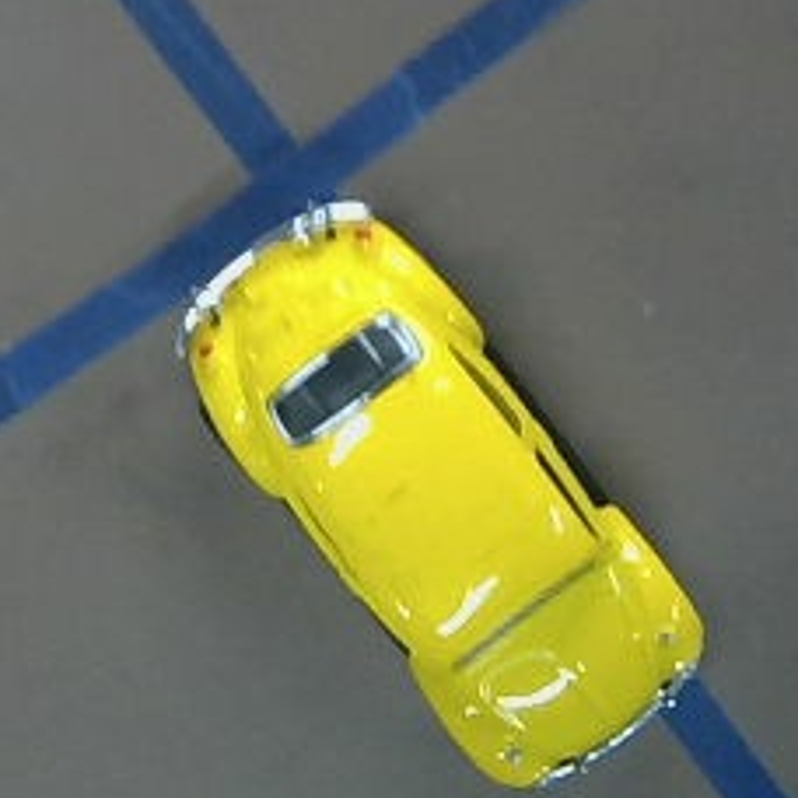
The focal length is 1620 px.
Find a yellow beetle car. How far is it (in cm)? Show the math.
Location: (355, 390)
Opposite edges: (248, 252), (627, 737)
Span in the image = √((627 − 248)² + (737 − 252)²) = 616 px
Actual span ≈ 10.8 cm
Depth = focal length × actual span ÷ span in the image = 1620 × 10.8 ÷ 616 = 28.4 cm
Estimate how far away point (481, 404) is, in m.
0.262
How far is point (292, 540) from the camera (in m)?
0.295
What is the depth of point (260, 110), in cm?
28.5
